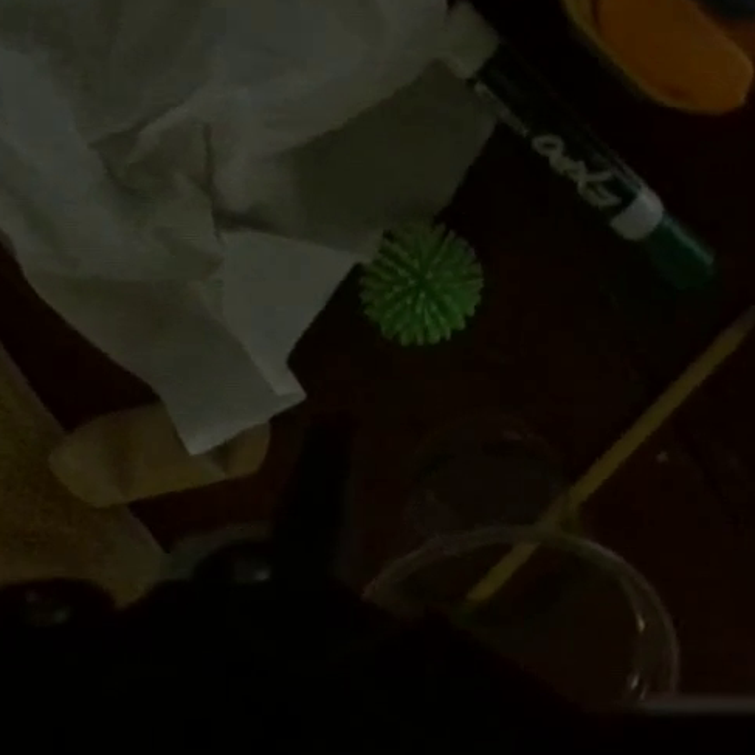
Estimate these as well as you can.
(1) Measured side to side, is the green ball at (425,275) larger than 1.6cm? True or false?
Solution: true
(2) Distance of the thin stick at (741,326) relative to the green ball at (425,275), in centimetres? Number only.
Solution: 11.5
